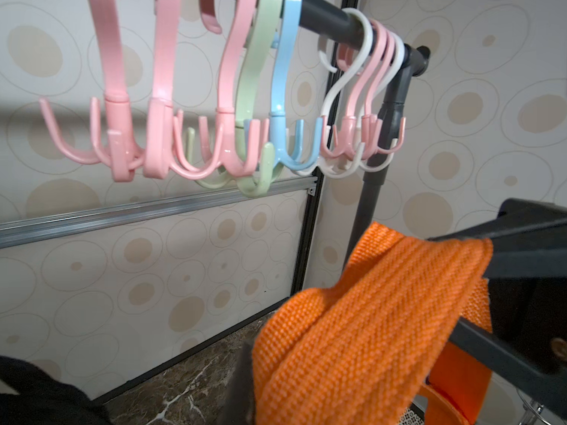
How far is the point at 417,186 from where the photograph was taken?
65.2 cm

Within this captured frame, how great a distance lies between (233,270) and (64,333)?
40.8 cm

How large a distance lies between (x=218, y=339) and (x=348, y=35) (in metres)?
0.770

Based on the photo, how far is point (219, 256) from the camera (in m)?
0.685

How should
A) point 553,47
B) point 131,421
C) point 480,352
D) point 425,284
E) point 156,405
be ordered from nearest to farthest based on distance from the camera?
point 425,284 → point 480,352 → point 553,47 → point 131,421 → point 156,405

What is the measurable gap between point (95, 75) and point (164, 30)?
375mm

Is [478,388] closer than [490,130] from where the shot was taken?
Yes

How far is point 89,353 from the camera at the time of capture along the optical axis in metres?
0.517

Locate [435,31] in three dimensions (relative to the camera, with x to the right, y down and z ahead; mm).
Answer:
(321, -363, 574)

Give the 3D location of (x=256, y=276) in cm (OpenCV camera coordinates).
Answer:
(-9.3, 19.9, 82.6)

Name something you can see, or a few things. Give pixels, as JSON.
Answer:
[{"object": "strap", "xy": [348, 337]}, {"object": "pink hooks", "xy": [118, 142]}]

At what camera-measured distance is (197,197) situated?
21.86 inches

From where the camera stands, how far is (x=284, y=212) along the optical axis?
2.659 feet

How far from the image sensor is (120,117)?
11.4cm

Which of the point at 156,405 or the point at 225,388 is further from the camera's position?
the point at 225,388

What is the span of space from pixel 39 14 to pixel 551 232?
1.759 ft

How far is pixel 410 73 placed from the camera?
0.296 metres

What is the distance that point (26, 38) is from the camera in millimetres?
301
